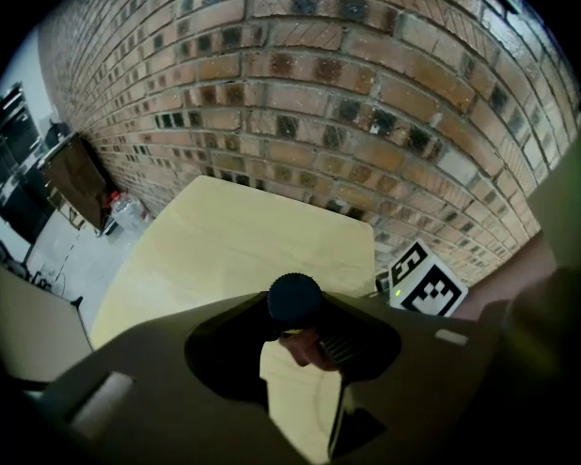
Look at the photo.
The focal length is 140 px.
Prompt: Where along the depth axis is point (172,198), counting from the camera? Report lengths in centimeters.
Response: 65.3 cm

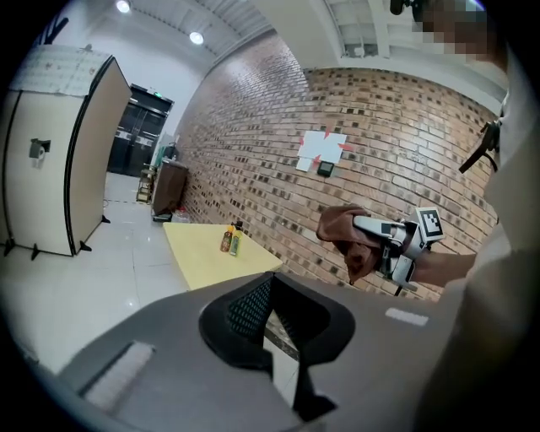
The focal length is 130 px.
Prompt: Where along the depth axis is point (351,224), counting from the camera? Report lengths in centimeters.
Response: 21.6 cm

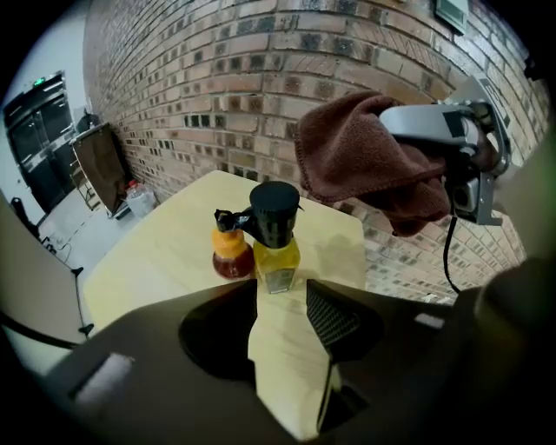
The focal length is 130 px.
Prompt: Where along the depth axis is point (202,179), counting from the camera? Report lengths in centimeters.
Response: 44.7 cm

